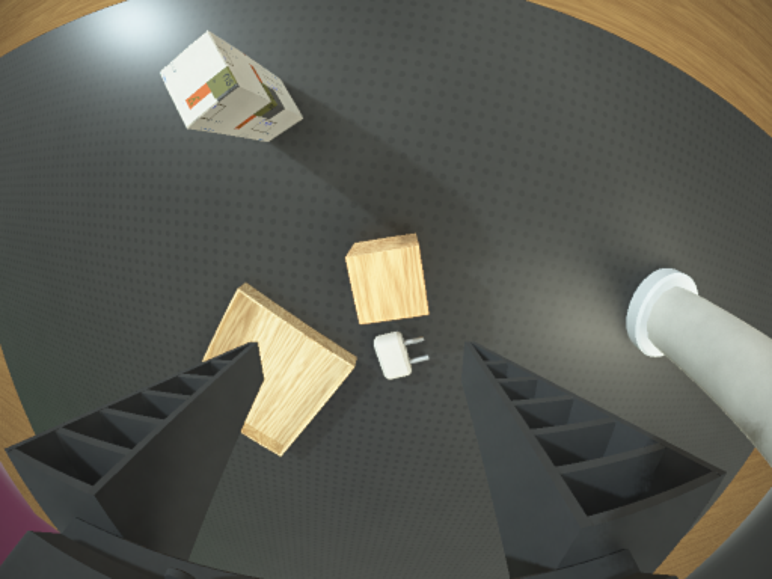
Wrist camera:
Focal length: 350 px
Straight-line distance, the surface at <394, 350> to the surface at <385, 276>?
0.080 m
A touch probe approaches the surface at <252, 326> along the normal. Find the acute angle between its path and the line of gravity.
0 degrees
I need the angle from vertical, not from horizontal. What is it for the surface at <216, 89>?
89 degrees
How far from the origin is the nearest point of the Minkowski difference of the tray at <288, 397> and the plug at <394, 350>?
0.021 m
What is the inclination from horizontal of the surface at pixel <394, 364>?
0 degrees
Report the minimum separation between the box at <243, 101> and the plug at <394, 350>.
0.184 m
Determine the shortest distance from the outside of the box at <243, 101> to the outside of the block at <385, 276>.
0.107 m
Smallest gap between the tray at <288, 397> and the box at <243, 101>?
0.121 m
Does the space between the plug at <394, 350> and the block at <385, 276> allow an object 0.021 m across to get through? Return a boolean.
true
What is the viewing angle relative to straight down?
19 degrees
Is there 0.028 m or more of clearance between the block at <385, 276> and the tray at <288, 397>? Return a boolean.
true
